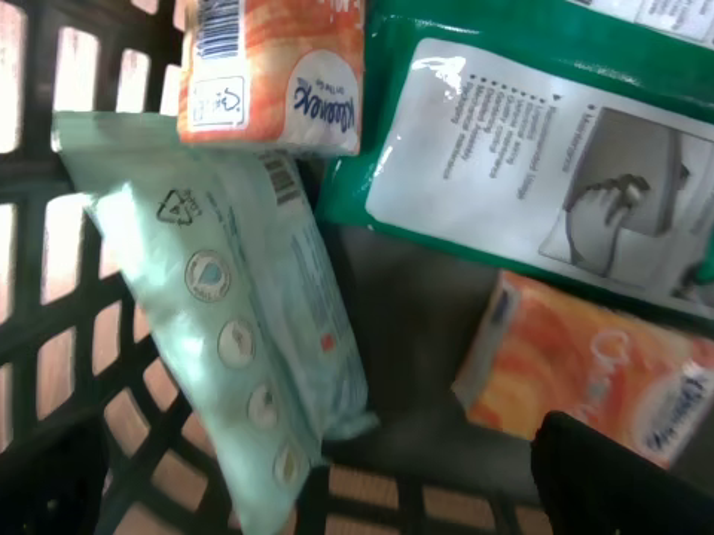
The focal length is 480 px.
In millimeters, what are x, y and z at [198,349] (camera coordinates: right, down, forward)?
(-39, 21, 117)

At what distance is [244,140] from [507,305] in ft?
0.340

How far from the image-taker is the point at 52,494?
75mm

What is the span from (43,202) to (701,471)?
249 millimetres

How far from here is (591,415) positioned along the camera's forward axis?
0.551ft

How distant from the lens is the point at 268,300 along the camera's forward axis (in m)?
0.137

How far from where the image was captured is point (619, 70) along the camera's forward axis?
15.7 centimetres

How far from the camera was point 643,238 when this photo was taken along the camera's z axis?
0.555 ft

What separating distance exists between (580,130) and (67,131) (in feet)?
0.484

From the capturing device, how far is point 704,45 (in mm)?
157

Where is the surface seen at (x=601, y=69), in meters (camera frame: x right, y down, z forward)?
(0.076, -0.062, 0.156)

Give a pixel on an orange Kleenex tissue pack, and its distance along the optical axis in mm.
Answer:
(268, 75), 112 mm

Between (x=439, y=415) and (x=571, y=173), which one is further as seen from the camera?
(x=439, y=415)

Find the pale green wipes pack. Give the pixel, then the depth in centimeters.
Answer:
(238, 342), 12.3 centimeters

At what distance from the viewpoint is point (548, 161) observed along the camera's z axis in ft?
0.531

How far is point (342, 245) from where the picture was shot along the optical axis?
0.176 meters

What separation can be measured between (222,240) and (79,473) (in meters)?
0.062

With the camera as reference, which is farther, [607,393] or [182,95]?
[607,393]

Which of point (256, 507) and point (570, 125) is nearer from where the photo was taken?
point (256, 507)
